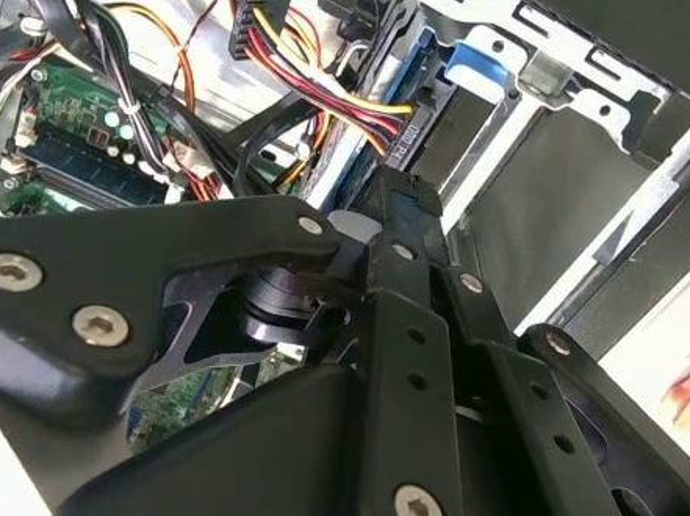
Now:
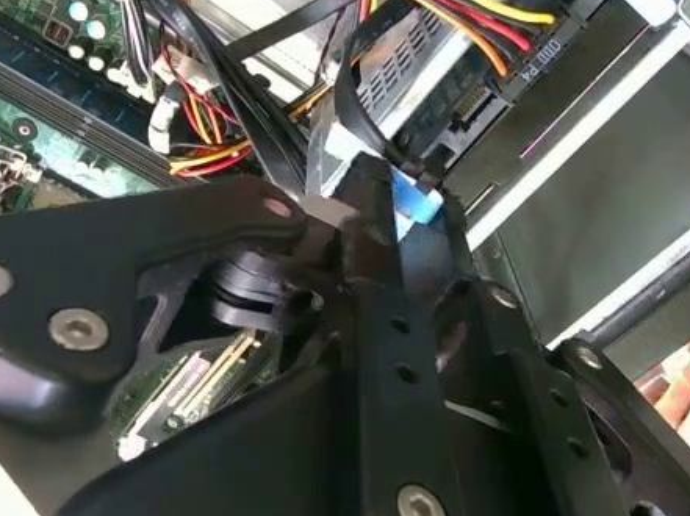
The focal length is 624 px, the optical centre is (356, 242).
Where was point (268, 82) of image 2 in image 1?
[273, 157]
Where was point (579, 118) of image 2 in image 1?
[463, 178]
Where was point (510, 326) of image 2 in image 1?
on the gripper
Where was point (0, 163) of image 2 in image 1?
hidden
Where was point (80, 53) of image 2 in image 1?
[116, 152]
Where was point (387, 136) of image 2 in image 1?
[315, 208]
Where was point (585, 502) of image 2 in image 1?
on the gripper
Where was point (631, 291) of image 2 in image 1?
[538, 319]
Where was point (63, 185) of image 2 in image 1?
hidden
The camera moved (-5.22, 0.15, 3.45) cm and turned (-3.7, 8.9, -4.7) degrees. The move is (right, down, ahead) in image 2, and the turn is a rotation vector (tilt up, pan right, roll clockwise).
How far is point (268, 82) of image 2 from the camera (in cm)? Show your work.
Match in image 1: (273, 157)
Lens distortion: small
With the camera's turn undone = (273, 157) rotated by (3.7, -8.9, 4.7) degrees = (179, 101)
Shift in x = 179 - 268 = -89 px
Pixels from centre = 179 - 356 = -177 px
Depth = (focal length · move right - pixels from centre · move ahead) / shift = (624 · (-5.22) - (-177) · 3.45) / (-89) = (-3257.28 - (-610.65)) / (-89) = -2646.63 / (-89) = 29.7 cm
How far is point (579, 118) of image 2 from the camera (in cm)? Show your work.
Match in image 1: (463, 178)
Lens distortion: small
With the camera's turn undone = (463, 178) rotated by (3.7, -8.9, 4.7) degrees = (372, 143)
Shift in x = 372 - 579 = -207 px
Pixels from centre = 372 - 356 = 16 px
Depth = (focal length · move right - pixels from centre · move ahead) / shift = (624 · (-5.22) - 16 · 3.45) / (-207) = (-3257.28 - 55.2) / (-207) = -3312.48 / (-207) = 16.0 cm
